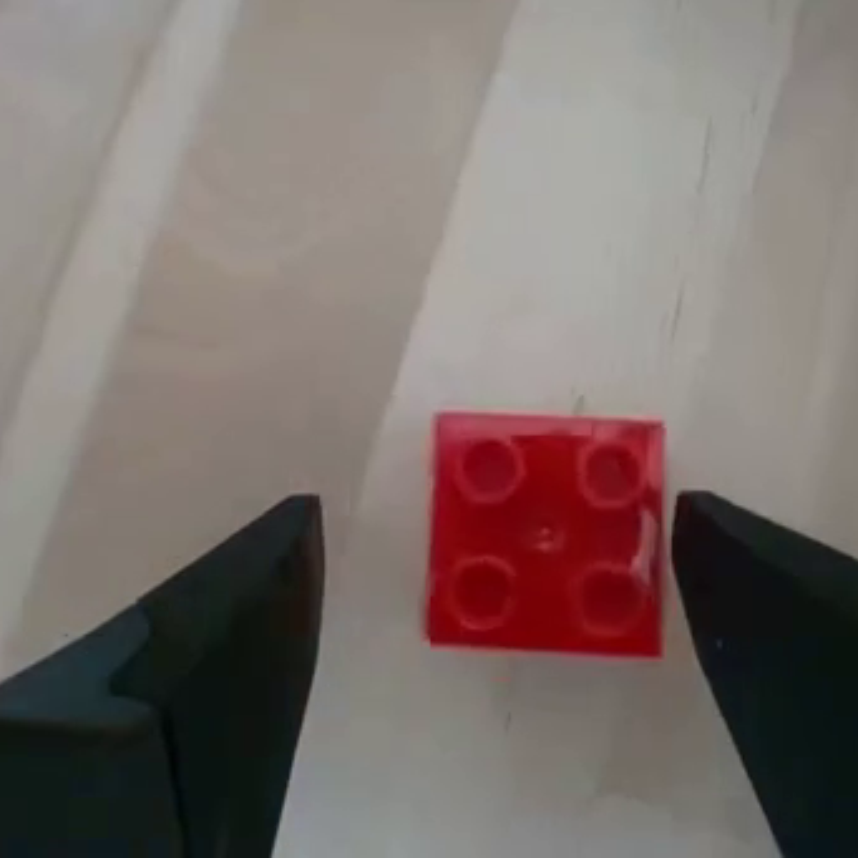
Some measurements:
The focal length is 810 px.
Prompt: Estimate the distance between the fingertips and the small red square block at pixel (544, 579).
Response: 0.7 cm

